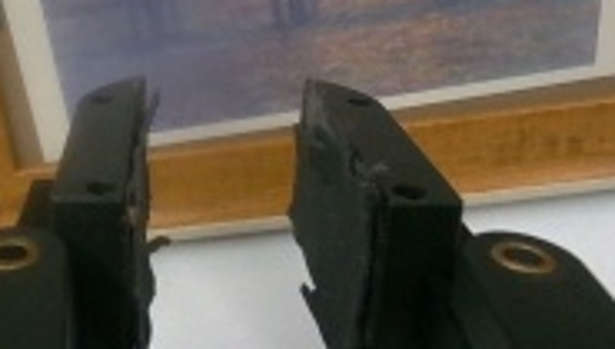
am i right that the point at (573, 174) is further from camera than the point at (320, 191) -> yes
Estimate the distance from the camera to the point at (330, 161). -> 94 millimetres
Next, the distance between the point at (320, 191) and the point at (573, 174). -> 166 millimetres
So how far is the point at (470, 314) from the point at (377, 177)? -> 18 millimetres
